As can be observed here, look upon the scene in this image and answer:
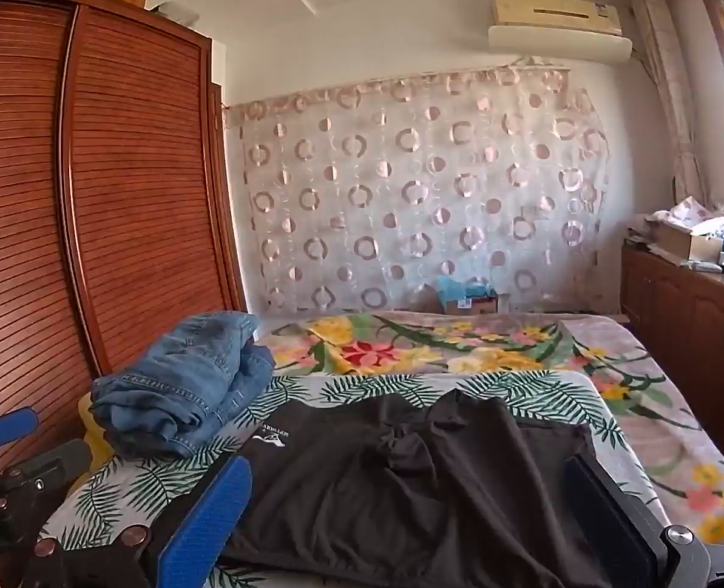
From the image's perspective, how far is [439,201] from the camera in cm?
190.4

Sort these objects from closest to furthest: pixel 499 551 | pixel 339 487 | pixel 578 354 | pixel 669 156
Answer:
pixel 499 551
pixel 339 487
pixel 578 354
pixel 669 156

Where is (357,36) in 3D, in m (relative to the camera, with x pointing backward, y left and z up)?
(-1.828, 0.081, 1.500)

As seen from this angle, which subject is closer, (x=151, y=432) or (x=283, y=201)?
(x=151, y=432)

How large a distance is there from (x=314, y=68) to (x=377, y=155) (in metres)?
0.691

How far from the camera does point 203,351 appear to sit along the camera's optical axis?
449 millimetres

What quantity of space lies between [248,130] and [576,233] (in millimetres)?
1938

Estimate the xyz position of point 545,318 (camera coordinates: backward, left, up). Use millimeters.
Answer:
(-1241, -651, -75)

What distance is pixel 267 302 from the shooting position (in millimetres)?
2302

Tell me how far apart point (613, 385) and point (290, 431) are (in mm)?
766

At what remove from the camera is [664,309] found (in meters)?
1.264

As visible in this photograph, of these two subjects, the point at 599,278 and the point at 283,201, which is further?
the point at 283,201

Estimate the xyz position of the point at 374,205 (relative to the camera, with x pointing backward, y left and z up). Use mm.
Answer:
(-1994, -57, 474)

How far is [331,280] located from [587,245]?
1.404m

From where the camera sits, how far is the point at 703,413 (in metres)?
0.905

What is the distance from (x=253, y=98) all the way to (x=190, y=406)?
7.178 ft

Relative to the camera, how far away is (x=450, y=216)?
75.04 inches

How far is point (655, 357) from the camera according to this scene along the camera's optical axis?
4.283 feet

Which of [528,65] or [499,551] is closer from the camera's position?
[499,551]

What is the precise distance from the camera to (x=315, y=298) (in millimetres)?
2195

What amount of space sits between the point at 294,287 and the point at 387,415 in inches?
74.88

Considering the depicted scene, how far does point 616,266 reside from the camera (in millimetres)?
1689

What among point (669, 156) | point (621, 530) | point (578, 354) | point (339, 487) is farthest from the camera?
point (669, 156)
